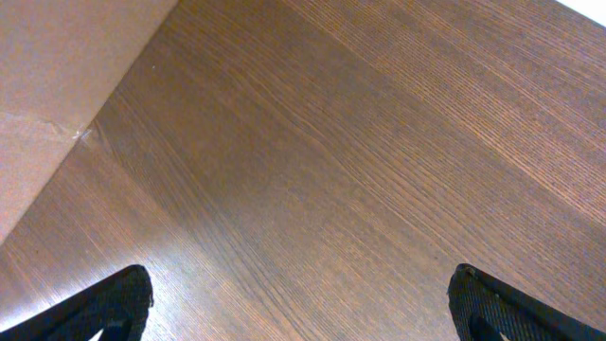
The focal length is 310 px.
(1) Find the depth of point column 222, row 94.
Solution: Around 365 mm.
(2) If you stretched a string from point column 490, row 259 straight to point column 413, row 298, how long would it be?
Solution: Around 81 mm.
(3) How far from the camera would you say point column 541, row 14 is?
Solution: Around 294 mm.
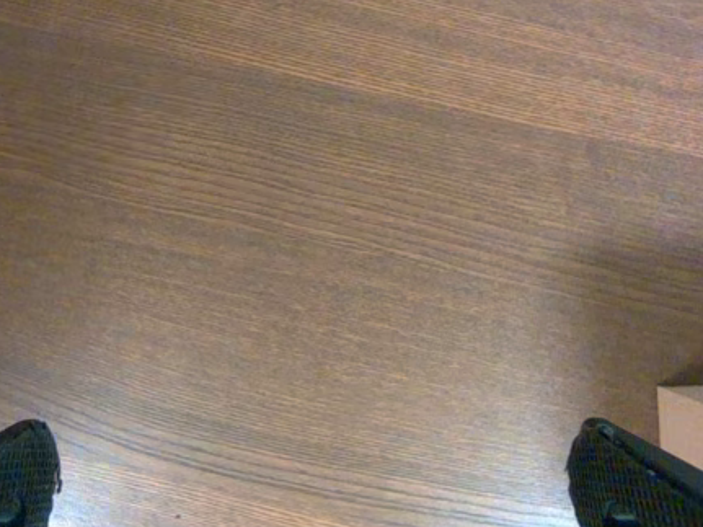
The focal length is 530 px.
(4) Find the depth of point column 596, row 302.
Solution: Around 350 mm.
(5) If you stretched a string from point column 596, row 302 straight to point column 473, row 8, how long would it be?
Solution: Around 208 mm.
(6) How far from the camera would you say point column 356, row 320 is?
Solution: Around 349 mm.
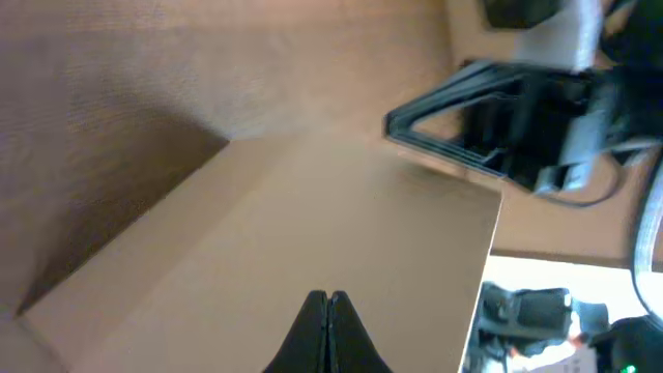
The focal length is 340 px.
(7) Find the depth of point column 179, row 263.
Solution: Around 177 mm.
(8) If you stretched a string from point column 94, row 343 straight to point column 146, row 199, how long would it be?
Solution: Around 122 mm.
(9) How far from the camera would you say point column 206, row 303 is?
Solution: Around 152 mm.
